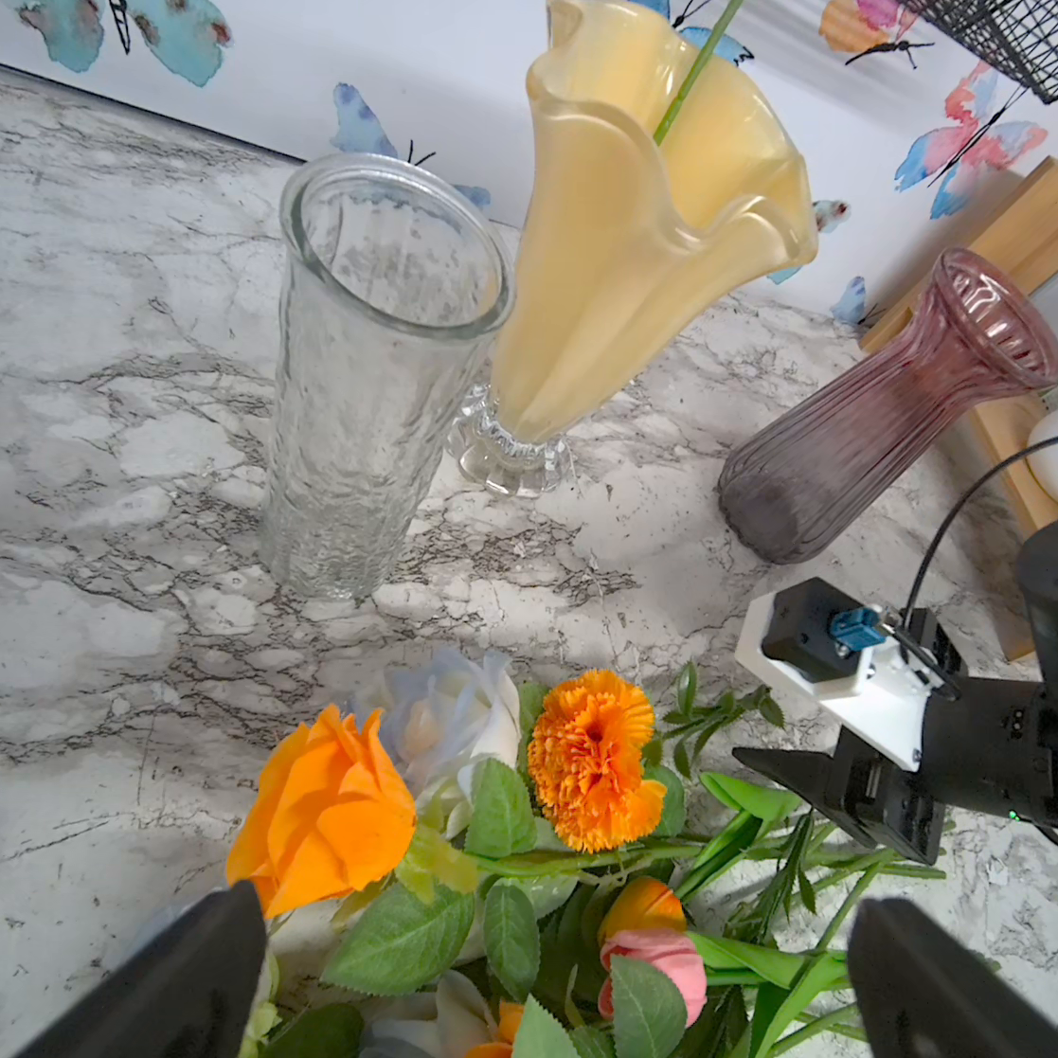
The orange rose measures six centimetres across.
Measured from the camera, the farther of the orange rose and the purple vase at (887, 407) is the purple vase.
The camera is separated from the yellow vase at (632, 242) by twenty-five centimetres.
